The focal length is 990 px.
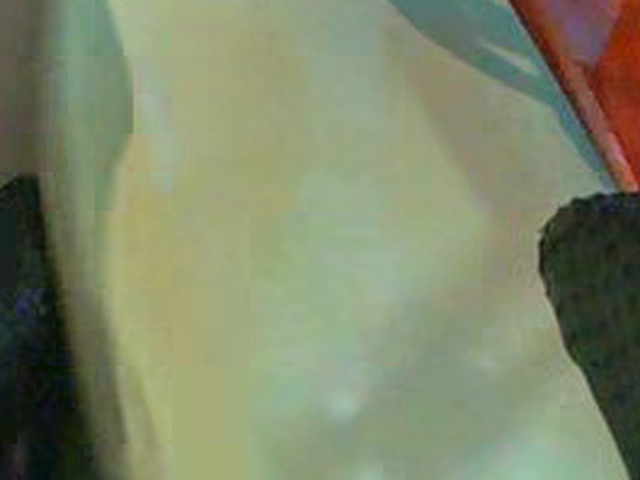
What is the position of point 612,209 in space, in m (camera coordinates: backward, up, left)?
(-0.098, 0.003, -0.028)

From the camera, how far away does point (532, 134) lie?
241 mm

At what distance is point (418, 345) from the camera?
0.16 meters

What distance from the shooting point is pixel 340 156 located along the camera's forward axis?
16.3cm

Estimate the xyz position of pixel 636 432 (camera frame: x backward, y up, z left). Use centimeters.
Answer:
(-9.3, -1.7, -2.8)

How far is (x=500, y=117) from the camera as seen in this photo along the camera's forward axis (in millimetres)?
230

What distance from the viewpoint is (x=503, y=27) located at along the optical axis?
24.8 cm

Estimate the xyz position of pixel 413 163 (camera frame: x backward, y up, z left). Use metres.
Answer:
(-0.186, 0.014, -0.017)

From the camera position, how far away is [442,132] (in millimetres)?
203

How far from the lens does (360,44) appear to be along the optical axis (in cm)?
18.4

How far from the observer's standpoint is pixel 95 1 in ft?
0.36

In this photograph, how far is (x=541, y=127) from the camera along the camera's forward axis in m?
0.25
